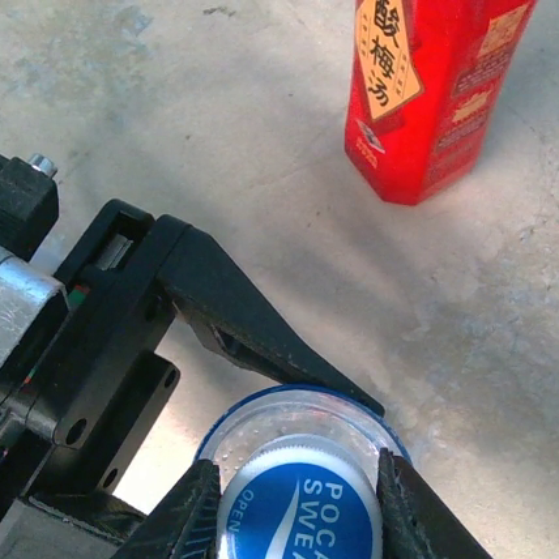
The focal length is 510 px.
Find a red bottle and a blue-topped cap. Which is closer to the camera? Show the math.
Red bottle: at (432, 58), depth ≈ 17.6 cm
Blue-topped cap: at (299, 521), depth ≈ 8.9 cm
Compare the depths: 8.9 < 17.6
Closer to the camera: blue-topped cap
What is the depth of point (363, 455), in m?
0.127
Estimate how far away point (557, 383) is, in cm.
24.8
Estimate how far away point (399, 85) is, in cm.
20.0
